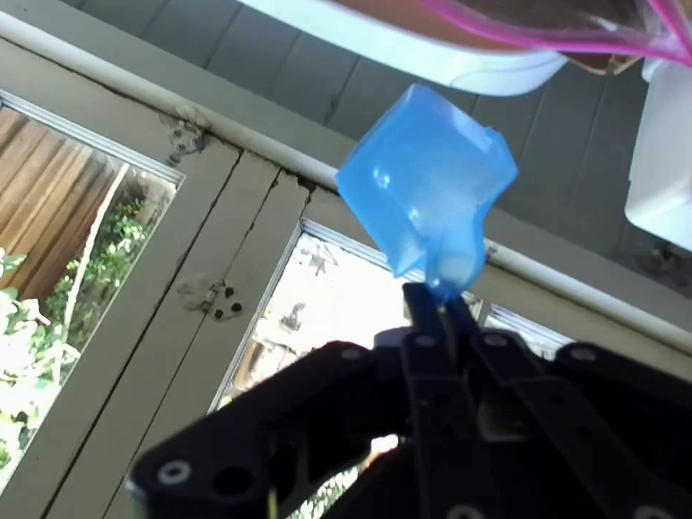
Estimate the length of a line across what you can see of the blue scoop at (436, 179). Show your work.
Real size ≈ 4.7 cm
Edge pixels: (387, 256), (474, 121)
Size in pixels = sqrt((474 - 387)^2 + (256 - 121)^2) = 161 px
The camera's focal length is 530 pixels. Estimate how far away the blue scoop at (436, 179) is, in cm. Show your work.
Distance = focal length * real size / size in pixels = 530 * 4.7 / 161 = 15.5 cm
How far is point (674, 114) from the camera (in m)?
0.45
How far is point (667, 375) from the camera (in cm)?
11.4
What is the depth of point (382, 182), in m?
0.16
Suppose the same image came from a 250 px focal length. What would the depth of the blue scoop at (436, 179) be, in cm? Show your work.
Distance = focal length * real size / size in pixels = 250 * 4.7 / 161 = 7.3 cm
